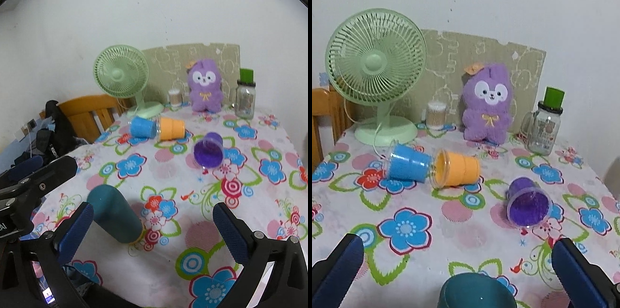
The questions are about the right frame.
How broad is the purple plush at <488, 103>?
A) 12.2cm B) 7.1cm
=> A
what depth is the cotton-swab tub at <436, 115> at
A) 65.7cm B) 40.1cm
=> A
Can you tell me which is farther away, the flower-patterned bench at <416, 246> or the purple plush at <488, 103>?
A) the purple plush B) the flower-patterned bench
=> A
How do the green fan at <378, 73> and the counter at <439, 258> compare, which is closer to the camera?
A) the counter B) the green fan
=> A
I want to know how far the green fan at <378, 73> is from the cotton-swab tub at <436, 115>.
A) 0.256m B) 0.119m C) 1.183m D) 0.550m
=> A
